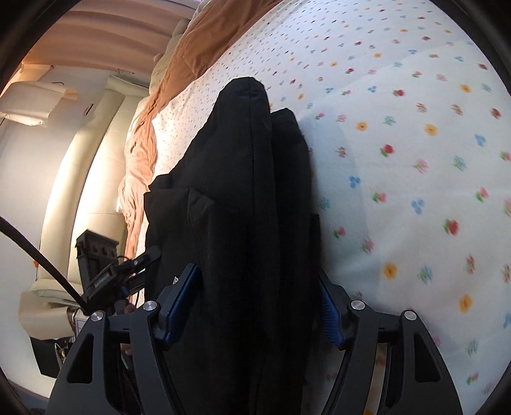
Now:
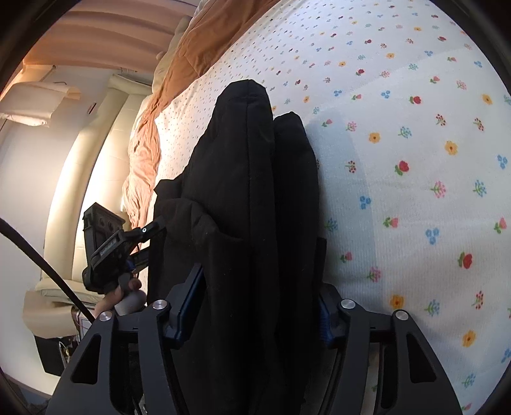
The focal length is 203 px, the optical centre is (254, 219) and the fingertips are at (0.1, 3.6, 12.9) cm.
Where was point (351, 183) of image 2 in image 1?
[341, 166]
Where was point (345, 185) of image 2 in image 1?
[336, 168]
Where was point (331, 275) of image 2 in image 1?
[326, 251]
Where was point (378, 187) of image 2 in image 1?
[366, 168]
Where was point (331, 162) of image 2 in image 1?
[322, 149]
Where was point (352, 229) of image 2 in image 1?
[343, 206]
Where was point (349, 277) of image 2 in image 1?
[344, 251]
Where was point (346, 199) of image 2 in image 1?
[337, 180]
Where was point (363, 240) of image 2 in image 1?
[355, 216]
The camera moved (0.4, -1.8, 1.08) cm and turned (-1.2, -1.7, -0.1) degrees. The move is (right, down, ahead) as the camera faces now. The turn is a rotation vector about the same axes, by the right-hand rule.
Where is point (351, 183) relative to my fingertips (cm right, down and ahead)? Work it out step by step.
Match in image 1: (341, 166)
Lens distortion: small
Without the rotation = (341, 166) rotated by (1.2, 1.7, 0.1) degrees = (349, 161)
Parallax in y = 161 − 183 = -22 px
Pixels from centre = 161 − 219 = -58 px
Depth = (focal length × move down − pixels from centre × move ahead) / parallax = (203 × (-1.8) − (-58) × 1.08) / (-22) = (-365.4 − (-62.64)) / (-22) = -302.76 / (-22) = 13.8 cm
Right of the camera ≈ 7.3 cm
Down from the camera ≈ -2.7 cm
From the fingertips = (right, down, depth) − fingertips = (7.3, -2.7, 13.8) − (0.1, 3.6, 12.9) = (7.2, -6.3, 0.9) cm
Between the fingers? no
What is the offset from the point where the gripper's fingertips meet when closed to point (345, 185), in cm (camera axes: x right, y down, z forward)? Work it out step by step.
Match in image 1: (336, 168)
Lens distortion: too large to triangulate
Estimated depth ≈ 13.2 cm
Right of the camera ≈ 6.5 cm
Down from the camera ≈ -2.4 cm
From the fingertips = (right, down, depth) − fingertips = (6.5, -2.4, 13.2) − (0.1, 3.6, 12.9) = (6.4, -6.0, 0.3) cm
Between the fingers? no
